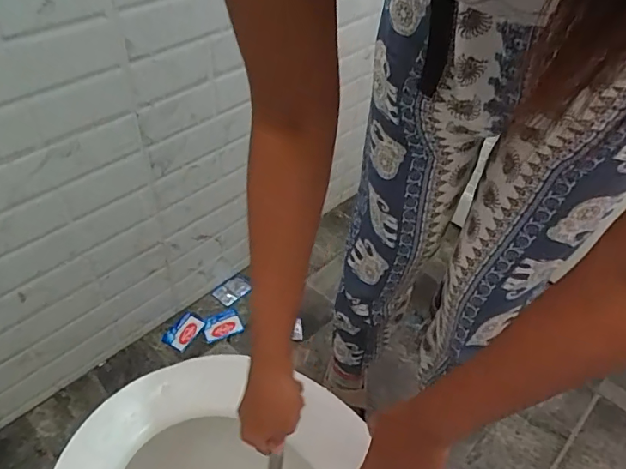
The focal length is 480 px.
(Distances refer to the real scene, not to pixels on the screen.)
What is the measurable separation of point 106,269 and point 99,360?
24.9 cm

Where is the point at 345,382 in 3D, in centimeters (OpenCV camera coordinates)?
(6.4, 29.5, 95.6)

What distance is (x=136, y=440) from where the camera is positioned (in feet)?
1.795

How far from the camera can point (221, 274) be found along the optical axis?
1.168 meters

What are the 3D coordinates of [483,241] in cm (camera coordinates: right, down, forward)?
(19.6, 0.8, 56.5)

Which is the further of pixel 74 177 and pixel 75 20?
pixel 74 177

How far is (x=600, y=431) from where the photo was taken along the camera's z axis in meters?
1.033

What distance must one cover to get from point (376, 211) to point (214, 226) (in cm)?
50.0

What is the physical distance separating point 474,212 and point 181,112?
1.650 feet

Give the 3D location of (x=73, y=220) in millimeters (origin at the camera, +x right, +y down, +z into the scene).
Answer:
(-390, -22, 761)

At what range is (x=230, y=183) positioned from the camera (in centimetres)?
98.9

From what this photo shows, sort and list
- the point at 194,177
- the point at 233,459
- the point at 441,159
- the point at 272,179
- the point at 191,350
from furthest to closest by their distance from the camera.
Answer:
the point at 191,350 > the point at 194,177 > the point at 233,459 > the point at 441,159 > the point at 272,179

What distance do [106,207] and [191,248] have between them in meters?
0.252

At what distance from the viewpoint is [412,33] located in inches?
19.37

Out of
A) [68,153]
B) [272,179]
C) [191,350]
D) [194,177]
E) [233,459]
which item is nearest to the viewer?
[272,179]

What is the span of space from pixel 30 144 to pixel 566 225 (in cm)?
67.5

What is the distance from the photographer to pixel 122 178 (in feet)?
2.573

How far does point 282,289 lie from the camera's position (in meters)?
0.427

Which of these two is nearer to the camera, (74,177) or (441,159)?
(441,159)

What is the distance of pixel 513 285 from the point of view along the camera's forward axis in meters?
0.569

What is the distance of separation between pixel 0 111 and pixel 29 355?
47.1cm

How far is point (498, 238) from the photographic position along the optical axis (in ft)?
1.797
